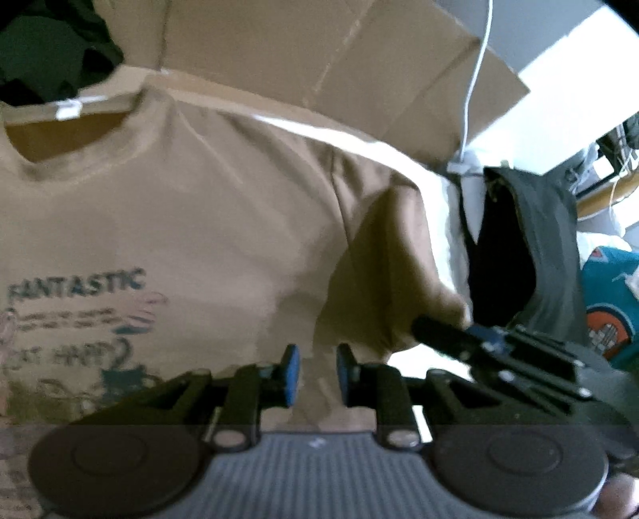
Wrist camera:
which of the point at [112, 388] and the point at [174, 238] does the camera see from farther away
point at [174, 238]
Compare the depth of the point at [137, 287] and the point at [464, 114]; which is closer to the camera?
point at [137, 287]
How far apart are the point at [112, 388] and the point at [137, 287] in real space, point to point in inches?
2.8
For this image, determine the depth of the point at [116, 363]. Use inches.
5.8
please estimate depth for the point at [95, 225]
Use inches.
6.5
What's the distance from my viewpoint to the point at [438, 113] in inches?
13.1
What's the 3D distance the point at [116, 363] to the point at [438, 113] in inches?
17.5
